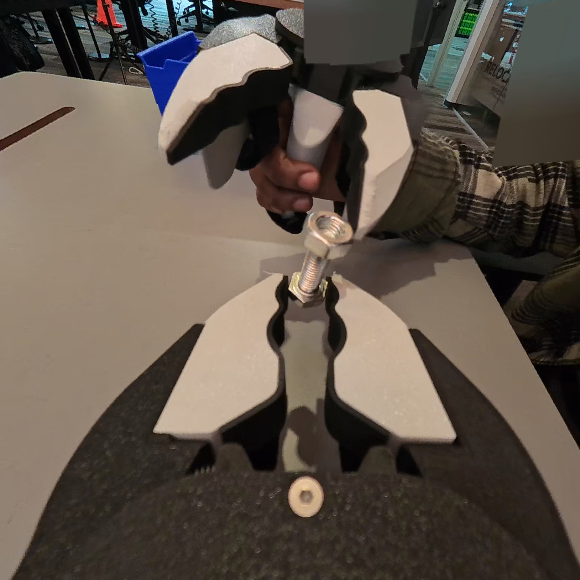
Question: Less than 200 mm from the camera: is that where the silver bolt at (311, 272) is? Return a boolean.
Answer: true

Question: camera to point (31, 280) longer than camera to the silver nut at (328, 233)? Return a boolean.
Answer: true

Question: For this image, determine the depth of the grey table at (78, 254).
Answer: About 275 mm.

Question: Need depth of the plaid sleeve at (522, 198) from the camera.
Answer: The plaid sleeve at (522, 198) sits about 257 mm away.

